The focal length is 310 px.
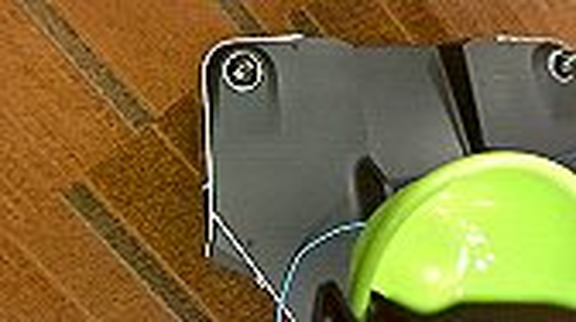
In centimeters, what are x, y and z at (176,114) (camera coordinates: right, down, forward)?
(-24.7, -10.3, 69.1)

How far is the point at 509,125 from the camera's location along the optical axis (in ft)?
1.742

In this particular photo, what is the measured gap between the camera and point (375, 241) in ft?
0.431

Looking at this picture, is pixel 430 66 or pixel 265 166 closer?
pixel 265 166

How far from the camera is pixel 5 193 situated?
0.633m

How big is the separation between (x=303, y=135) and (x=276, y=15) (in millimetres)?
439

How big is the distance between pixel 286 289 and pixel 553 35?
106.5 centimetres

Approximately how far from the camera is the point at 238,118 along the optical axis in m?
0.434

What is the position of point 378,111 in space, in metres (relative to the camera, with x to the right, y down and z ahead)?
(0.142, -0.078, 0.487)

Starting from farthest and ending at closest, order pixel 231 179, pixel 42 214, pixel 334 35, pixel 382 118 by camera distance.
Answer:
pixel 334 35, pixel 42 214, pixel 382 118, pixel 231 179

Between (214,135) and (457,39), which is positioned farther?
(457,39)

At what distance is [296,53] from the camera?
0.457 meters

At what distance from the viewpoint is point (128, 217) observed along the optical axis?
668 millimetres

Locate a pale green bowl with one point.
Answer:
(481, 231)

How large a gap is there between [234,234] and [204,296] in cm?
36.8

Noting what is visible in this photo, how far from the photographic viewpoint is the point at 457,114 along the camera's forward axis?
0.527 metres

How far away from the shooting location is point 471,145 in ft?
1.711

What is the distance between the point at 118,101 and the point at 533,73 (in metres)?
0.813
